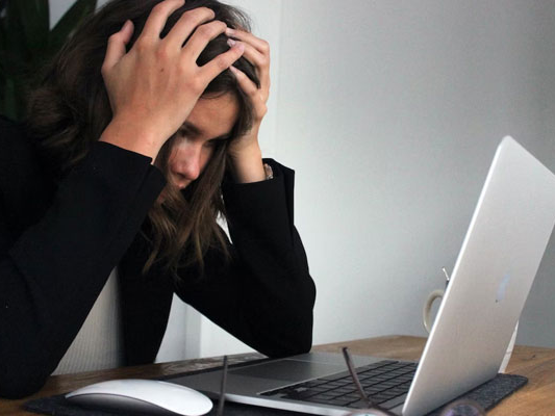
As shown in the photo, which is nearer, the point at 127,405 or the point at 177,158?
the point at 127,405

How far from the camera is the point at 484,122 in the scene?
2.40 metres

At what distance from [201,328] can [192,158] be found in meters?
1.39

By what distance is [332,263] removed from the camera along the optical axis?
2641 mm

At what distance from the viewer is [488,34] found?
7.88 feet

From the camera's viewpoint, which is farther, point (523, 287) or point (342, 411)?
point (523, 287)

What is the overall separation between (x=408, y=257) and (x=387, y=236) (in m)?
0.11

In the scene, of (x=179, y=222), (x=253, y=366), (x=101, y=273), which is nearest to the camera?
(x=101, y=273)

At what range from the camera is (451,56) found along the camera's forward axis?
8.08ft

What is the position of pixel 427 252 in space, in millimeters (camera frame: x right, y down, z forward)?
(513, 151, 2483)

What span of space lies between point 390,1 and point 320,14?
27 cm

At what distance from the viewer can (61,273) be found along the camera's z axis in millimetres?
725

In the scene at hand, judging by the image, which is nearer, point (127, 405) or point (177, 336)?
point (127, 405)

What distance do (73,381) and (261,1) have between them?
6.00ft

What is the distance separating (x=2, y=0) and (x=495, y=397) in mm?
2462

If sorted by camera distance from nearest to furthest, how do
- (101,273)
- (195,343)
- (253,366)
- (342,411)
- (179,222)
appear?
(342,411), (101,273), (253,366), (179,222), (195,343)

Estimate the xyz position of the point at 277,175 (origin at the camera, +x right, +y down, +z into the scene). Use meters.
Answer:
(0.00, -0.05, 1.15)

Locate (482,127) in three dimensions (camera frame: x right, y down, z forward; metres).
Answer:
(0.68, -0.27, 2.40)

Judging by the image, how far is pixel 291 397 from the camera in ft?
2.24

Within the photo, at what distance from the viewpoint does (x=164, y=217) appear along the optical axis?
42.4 inches

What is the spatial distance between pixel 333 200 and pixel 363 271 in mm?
282

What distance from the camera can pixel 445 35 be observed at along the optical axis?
247 centimetres

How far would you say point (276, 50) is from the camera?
2.54 m
